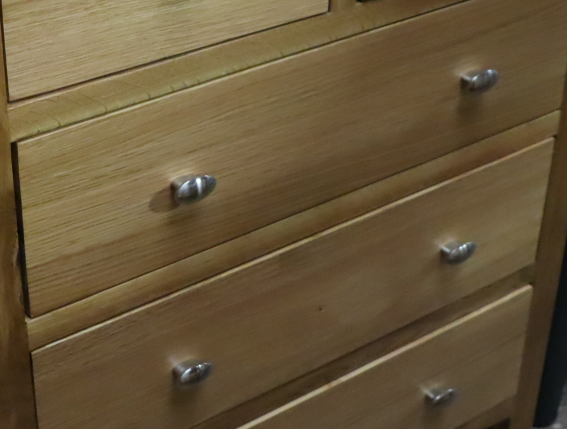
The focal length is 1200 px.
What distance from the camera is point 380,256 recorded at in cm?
136

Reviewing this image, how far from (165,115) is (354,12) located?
227mm

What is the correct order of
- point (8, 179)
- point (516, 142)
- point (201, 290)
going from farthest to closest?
point (516, 142)
point (201, 290)
point (8, 179)

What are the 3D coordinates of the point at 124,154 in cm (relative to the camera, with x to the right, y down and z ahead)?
(-14, -5, 106)

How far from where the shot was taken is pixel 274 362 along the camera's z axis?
1.32 m

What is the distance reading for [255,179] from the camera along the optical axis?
1.18 m

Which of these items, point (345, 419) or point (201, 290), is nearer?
point (201, 290)

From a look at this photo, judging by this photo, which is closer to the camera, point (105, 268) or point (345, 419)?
point (105, 268)

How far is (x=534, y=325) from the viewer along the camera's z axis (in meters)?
1.64

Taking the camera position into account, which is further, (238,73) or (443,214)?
(443,214)

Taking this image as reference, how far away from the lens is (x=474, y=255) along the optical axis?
1473 millimetres

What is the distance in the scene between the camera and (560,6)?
53.5 inches

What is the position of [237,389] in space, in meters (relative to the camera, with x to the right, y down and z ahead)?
(-0.05, 0.19, 1.31)

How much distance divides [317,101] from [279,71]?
0.22 ft

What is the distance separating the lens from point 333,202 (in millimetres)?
1271

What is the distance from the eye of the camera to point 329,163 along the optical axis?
1.24 m

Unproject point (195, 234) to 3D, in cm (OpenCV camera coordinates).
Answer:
(-9, 2, 116)

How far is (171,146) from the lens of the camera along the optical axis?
109cm

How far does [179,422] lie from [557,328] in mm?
665

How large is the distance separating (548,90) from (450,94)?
0.17 metres

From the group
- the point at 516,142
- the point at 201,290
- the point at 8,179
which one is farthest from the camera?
the point at 516,142

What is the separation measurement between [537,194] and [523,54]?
21cm

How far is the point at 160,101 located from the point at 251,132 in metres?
0.12
